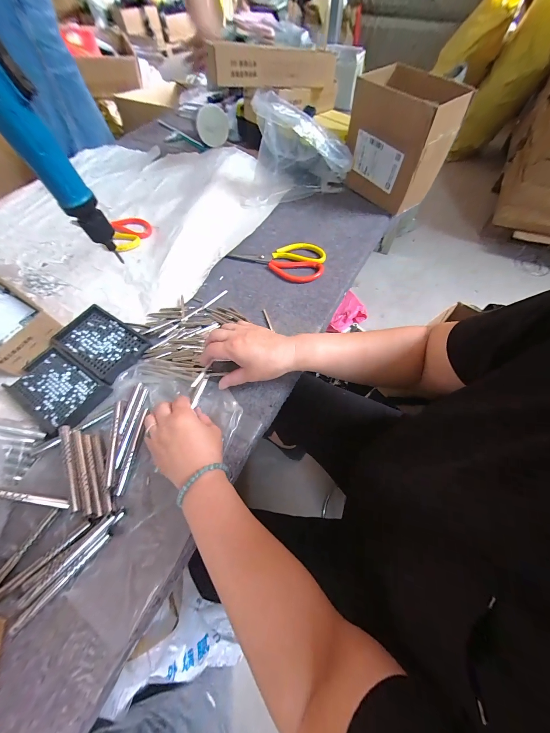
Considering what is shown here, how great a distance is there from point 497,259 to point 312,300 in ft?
4.88

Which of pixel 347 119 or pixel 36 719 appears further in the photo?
pixel 347 119

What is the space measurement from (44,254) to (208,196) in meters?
0.38

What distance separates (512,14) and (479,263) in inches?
51.82

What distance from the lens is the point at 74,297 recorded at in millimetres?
494

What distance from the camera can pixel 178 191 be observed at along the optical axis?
66.8cm

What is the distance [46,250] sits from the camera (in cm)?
57.5

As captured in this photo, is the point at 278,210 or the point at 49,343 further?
the point at 278,210

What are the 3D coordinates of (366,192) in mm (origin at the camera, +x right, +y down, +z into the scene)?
(220, -421, 620)

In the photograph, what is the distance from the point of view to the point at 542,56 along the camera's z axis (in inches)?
56.46

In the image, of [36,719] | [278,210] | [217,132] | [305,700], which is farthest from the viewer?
[217,132]

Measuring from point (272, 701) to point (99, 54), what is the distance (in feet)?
9.04

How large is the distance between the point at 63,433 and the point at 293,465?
758 mm

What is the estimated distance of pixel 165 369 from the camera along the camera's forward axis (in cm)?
39.9

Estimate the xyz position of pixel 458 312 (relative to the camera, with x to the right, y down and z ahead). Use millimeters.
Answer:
(499, -147, 698)

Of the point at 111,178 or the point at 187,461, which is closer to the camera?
the point at 187,461

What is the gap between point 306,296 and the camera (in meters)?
0.47

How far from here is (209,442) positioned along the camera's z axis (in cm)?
29.2

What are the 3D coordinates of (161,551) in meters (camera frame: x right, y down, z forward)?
(-0.122, 0.199, 0.276)

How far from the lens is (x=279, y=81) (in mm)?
584

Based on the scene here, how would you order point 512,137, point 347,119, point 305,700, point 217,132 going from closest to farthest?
point 305,700
point 347,119
point 217,132
point 512,137

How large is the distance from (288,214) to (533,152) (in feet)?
4.43

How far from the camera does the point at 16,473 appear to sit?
13.05 inches
